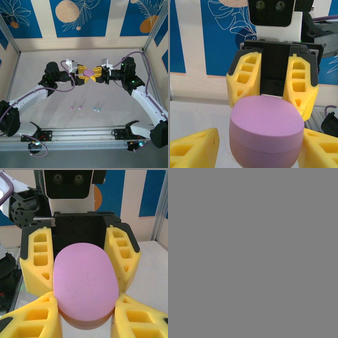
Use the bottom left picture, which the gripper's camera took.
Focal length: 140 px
Prompt: Tell me whether the hand should shift up or down, as the wrist camera sees it, to point at the case at (84, 280).
A) down B) up
Response: B

Prompt: In this picture, how far from the camera is the case at (84, 280)?
A) 3.0 centimeters B) 8.6 centimeters C) 14.4 centimeters D) 5.1 centimeters
Response: B

